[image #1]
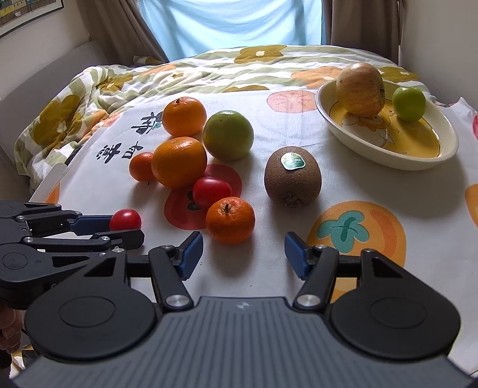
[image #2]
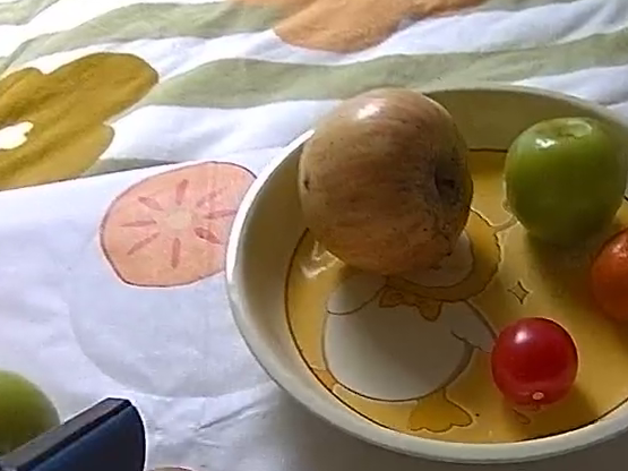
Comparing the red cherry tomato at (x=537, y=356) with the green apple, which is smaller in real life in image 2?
the red cherry tomato
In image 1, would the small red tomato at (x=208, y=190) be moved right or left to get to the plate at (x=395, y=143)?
right
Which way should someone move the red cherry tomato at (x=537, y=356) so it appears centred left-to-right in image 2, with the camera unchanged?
left
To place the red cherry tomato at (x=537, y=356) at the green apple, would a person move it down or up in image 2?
up
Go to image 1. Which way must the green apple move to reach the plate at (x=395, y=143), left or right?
right
